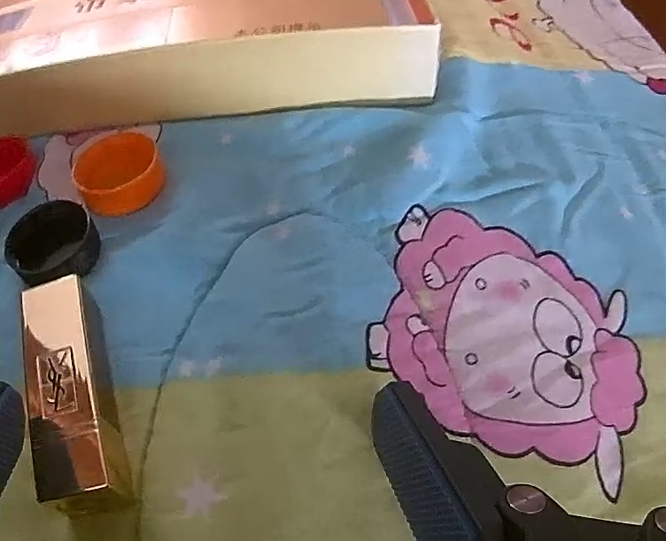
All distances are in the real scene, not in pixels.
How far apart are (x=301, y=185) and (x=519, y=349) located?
0.275ft

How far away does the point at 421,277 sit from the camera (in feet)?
0.50

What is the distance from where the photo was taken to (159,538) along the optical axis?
11.1 cm

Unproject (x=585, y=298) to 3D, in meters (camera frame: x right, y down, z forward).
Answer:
(0.075, 0.009, 0.149)

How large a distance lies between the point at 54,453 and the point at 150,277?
63 millimetres

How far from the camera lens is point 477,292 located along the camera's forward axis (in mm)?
151

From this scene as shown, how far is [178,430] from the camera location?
0.13 meters

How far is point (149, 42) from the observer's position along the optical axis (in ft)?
0.75

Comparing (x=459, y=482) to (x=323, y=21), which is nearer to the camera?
(x=459, y=482)

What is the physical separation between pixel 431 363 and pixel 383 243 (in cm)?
4.0

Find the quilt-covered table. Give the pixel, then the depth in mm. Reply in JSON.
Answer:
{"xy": [478, 186], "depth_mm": 173}

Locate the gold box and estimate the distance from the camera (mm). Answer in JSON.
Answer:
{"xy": [71, 390], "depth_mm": 115}

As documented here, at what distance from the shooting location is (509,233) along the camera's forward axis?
0.16m

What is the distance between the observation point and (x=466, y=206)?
0.17 metres

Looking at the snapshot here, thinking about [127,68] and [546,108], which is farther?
[546,108]

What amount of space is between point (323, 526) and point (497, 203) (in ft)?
0.36

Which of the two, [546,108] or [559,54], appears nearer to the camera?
[546,108]

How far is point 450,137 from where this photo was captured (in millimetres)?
185

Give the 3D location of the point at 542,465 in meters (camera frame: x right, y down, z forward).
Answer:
(0.053, 0.047, 0.122)
